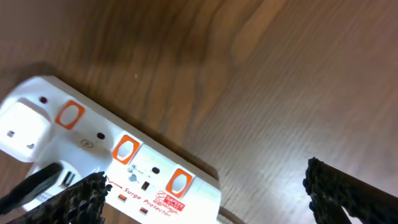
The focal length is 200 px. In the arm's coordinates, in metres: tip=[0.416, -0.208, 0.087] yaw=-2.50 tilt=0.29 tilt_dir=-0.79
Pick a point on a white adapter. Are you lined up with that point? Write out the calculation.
White adapter: pixel (22, 127)
Going straight down, the gripper lands at: (201, 133)
Offset right in the image ≈ -0.147 m
Offset up in the image ≈ 0.012 m
Image right, in the arm's axes = (cos(yaw), sin(yaw)) = (cos(-2.50), sin(-2.50)) = (-0.801, -0.598)
Image up, in the arm's axes = (-sin(yaw), cos(yaw)) = (0.598, -0.801)
Move = offset right × image right + offset up × image up = -0.147 × (-0.801, -0.598) + 0.012 × (0.598, -0.801) = (0.125, 0.078) m
New position = tip + move = (0.416, -0.208) + (0.125, 0.078) = (0.541, -0.130) m
Length of the move = √(0.125² + 0.078²) = 0.147 m
Lined up (within 0.02 m)? 0.147 ≥ 0.02, so no
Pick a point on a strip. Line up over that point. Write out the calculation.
Strip: pixel (134, 158)
Going straight down, the gripper lands at: (201, 133)
Offset right in the image ≈ -0.057 m
Offset up in the image ≈ -0.016 m
Image right, in the arm's axes = (cos(yaw), sin(yaw)) = (cos(-2.50), sin(-2.50)) = (-0.801, -0.598)
Image up, in the arm's axes = (-sin(yaw), cos(yaw)) = (0.598, -0.801)
Move = offset right × image right + offset up × image up = -0.057 × (-0.801, -0.598) + (-0.016) × (0.598, -0.801) = (0.036, 0.047) m
New position = tip + move = (0.416, -0.208) + (0.036, 0.047) = (0.452, -0.161) m
Length of the move = √(0.036² + 0.047²) = 0.059 m
Lined up already (within 0.02 m)? 0.059 ≥ 0.02, so no
